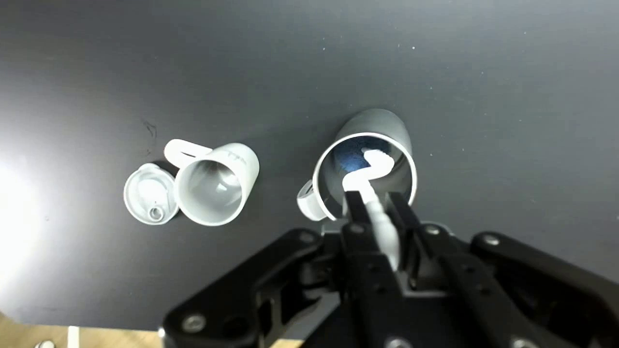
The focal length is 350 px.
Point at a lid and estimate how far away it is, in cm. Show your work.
Location: (151, 203)
Opposite edges: (144, 163), (154, 224)
Size in pixels = sqrt((154 - 144)**2 + (224 - 163)**2) = 62 px
Actual size ~ 9.5 cm
Depth = focal length * actual size / size in pixels = 350 * 9.5 / 62 = 53.6 cm
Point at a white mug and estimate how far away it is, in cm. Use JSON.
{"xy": [218, 172], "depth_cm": 53.0}
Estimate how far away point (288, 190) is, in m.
0.548
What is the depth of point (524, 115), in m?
0.500
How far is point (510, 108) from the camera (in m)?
0.498
